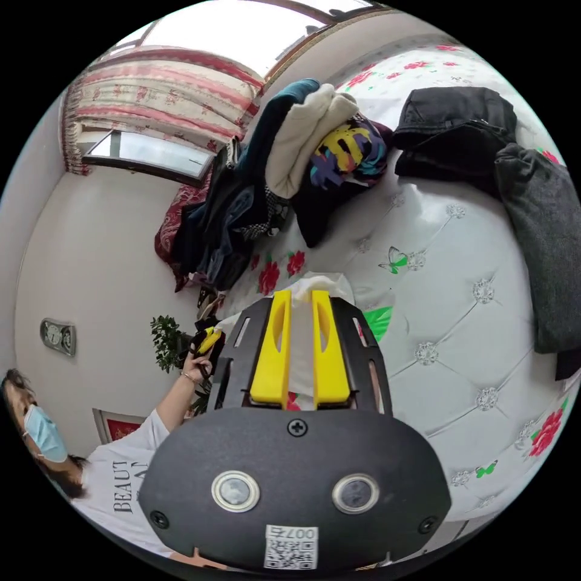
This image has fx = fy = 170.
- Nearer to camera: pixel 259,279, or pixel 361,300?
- I'd say pixel 361,300.
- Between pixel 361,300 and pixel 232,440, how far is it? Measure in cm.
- I'd say 31.4cm.
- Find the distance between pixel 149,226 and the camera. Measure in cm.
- Estimated at 136.8cm.
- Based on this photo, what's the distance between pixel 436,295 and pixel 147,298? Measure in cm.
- Straight line: 194.1cm.
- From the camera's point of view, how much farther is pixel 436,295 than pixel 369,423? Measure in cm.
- 15.6cm more distance.
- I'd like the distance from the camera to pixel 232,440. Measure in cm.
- It's roughly 4.0cm from the lens.
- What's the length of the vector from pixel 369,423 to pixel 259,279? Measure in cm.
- Roughly 69.0cm.
